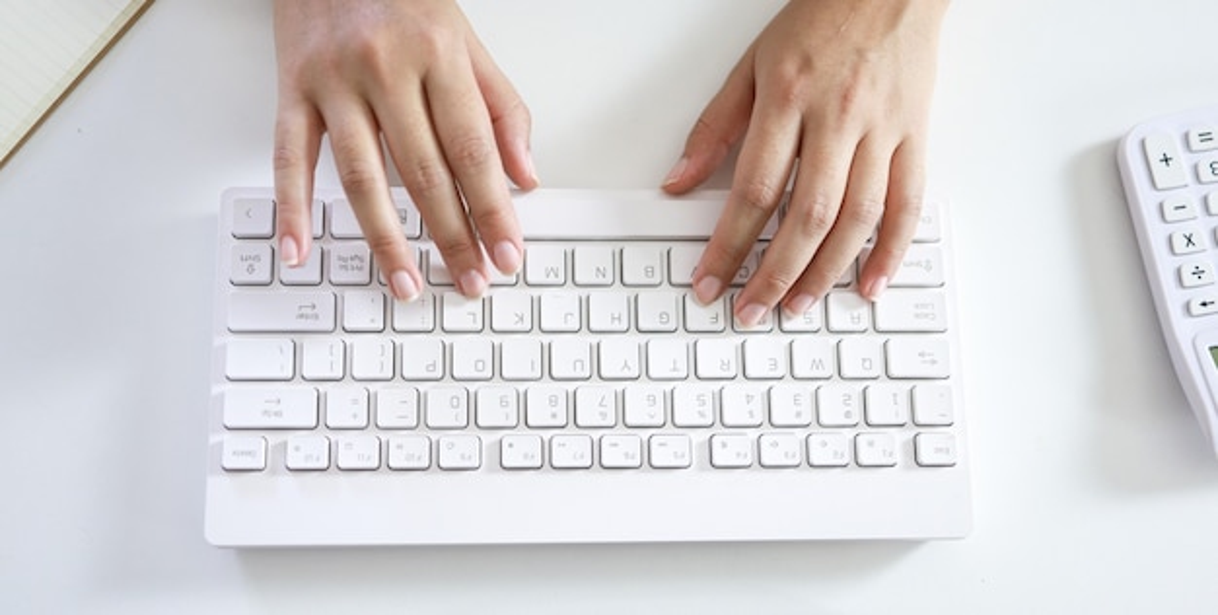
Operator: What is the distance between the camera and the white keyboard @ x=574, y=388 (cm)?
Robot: 51.1 centimeters
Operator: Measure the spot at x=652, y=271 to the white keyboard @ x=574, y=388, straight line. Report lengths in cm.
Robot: 5.5 centimeters
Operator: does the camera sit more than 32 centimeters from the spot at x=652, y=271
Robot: Yes
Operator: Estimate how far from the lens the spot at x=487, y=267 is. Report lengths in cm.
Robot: 51.1 centimeters
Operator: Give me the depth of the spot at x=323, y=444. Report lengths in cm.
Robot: 50.0 centimeters
